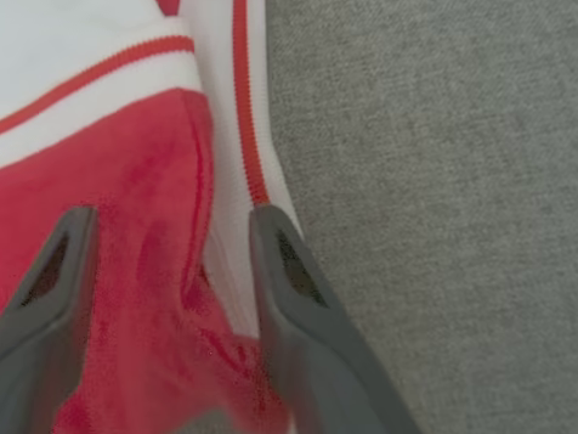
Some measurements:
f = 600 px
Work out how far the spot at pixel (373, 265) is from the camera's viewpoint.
about 12.4 centimetres
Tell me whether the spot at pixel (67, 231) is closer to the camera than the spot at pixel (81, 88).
yes
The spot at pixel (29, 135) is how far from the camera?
about 12.4 centimetres
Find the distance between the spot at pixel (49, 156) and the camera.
about 12.3 centimetres
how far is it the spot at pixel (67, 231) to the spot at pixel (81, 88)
about 4.1 centimetres
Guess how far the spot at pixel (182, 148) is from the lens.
about 11.7 centimetres
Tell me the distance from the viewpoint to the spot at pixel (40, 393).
about 7.2 centimetres
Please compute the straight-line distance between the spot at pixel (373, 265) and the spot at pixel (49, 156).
about 7.2 centimetres
